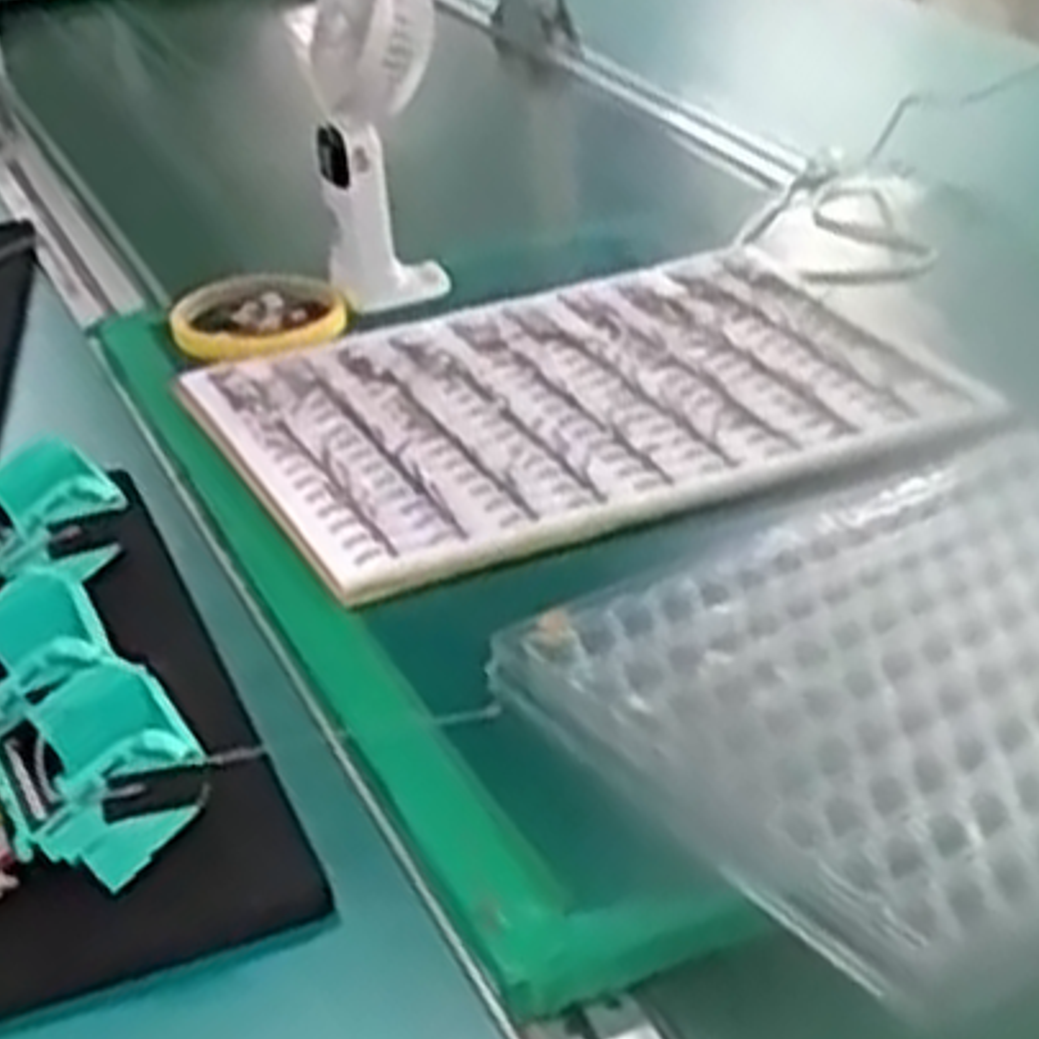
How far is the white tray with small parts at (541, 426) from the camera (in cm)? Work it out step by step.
Opposite edges: (292, 542), (985, 384)
Real span: about 33.6 cm
Apparent span = sqrt((985 - 292)^2 + (542 - 384)^2) = 711 px
Focal length: about 1860 px
Depth = focal length * real span / apparent span = 1860 * 33.6 / 711 = 87.9 cm
